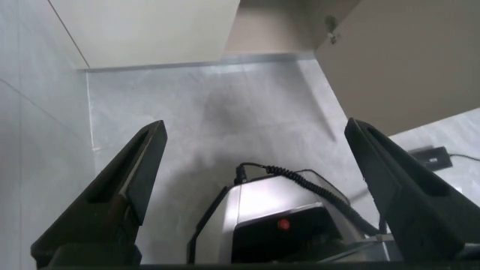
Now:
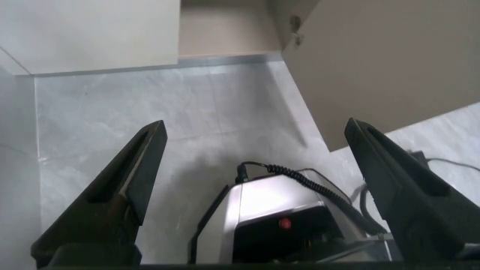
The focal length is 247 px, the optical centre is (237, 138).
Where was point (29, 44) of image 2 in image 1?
[98, 40]
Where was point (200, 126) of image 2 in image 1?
[238, 120]
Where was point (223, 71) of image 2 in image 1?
[257, 68]
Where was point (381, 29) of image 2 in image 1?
[425, 28]
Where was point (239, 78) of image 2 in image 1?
[272, 75]
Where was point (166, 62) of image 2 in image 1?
[210, 58]
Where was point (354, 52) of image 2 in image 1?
[395, 50]
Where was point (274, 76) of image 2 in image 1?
[303, 73]
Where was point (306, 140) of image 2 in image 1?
[335, 135]
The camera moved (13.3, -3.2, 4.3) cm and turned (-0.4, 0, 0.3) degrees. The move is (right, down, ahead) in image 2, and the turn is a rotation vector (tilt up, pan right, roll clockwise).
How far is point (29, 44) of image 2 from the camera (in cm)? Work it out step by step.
Same point in image 1: (98, 40)
Lens distortion: small
Without the rotation = (98, 40) rotated by (0.4, 0, -0.3) degrees = (97, 39)
Disparity in x = 97 - 29 = 68 px
Pixels from centre = 97 - 237 = -140 px
Depth = (focal length * move right - pixels from centre * move ahead) / disparity = (247 * 13.3 - (-140) * 4.3) / 68 = (3285.1 - (-602)) / 68 = 3887.1 / 68 = 57.2 cm
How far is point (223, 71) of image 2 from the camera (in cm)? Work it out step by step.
Same point in image 1: (257, 68)
Lens distortion: small
Without the rotation = (257, 68) rotated by (0.4, 0, -0.3) degrees = (257, 66)
Disparity in x = 257 - 223 = 34 px
Pixels from centre = 257 - 237 = 20 px
Depth = (focal length * move right - pixels from centre * move ahead) / disparity = (247 * 13.3 - 20 * 4.3) / 34 = (3285.1 - 86) / 34 = 3199.1 / 34 = 94.1 cm
